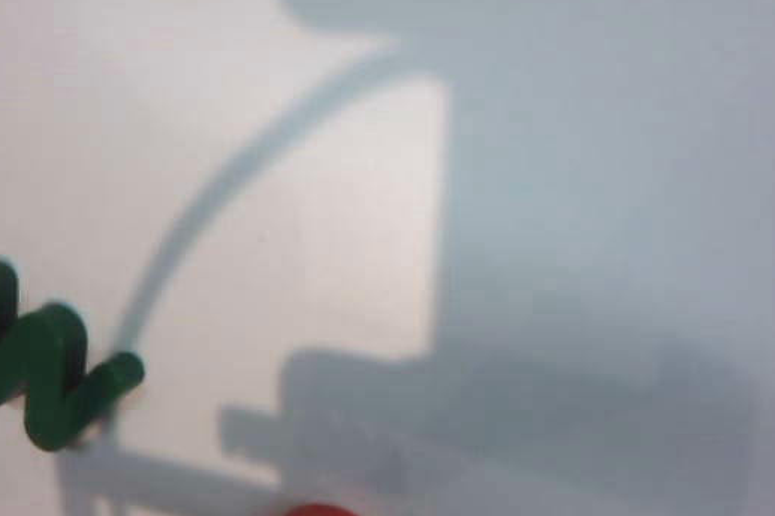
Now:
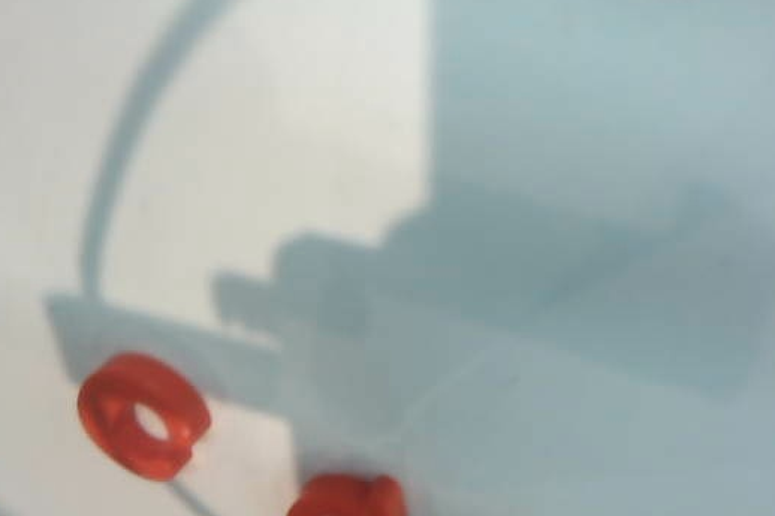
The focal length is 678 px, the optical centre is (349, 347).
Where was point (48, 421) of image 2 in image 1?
out of view
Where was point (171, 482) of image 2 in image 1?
out of view
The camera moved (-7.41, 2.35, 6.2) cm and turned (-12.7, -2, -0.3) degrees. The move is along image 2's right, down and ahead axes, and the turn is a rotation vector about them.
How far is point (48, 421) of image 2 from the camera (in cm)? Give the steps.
Same point in image 1: out of view, so can't triangulate
Depth by eye ~ 13.2 cm
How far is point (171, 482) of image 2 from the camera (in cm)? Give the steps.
Same point in image 1: out of view, so can't triangulate
Depth by eye ~ 12.8 cm
